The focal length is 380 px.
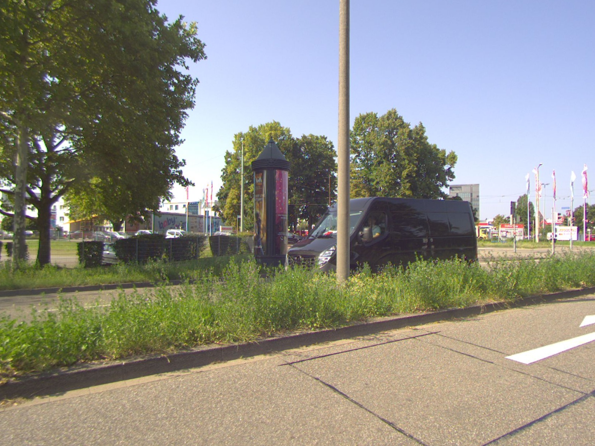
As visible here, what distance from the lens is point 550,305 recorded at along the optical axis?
7.52m

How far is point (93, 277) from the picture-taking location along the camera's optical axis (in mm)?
10684

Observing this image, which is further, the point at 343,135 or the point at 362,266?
the point at 362,266

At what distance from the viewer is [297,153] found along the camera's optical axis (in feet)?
244

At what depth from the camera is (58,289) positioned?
998 cm

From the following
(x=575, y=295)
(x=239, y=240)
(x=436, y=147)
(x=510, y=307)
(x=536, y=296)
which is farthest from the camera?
(x=436, y=147)

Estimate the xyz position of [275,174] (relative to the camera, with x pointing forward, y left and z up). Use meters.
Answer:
(15.62, 0.91, 1.94)

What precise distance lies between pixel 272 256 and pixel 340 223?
9.45m

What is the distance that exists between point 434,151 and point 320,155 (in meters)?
21.4

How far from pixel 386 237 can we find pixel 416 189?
194ft

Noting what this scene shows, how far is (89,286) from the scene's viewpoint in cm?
1037

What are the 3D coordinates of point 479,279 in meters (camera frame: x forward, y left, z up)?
(7.64, -3.65, -1.10)

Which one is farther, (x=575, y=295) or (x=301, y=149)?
(x=301, y=149)

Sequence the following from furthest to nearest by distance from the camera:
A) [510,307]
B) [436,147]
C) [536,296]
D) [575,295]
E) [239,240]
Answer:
1. [436,147]
2. [239,240]
3. [575,295]
4. [536,296]
5. [510,307]

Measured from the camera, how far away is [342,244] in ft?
20.6

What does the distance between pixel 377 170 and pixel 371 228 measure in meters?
56.1

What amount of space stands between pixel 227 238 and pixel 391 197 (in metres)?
40.7

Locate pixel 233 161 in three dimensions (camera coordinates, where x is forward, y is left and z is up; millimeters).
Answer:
(74652, 12627, 11690)

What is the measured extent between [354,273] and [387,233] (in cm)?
248

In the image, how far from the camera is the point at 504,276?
749 centimetres

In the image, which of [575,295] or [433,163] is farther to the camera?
[433,163]

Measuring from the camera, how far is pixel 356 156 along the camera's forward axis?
68329mm

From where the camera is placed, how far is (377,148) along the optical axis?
2522 inches
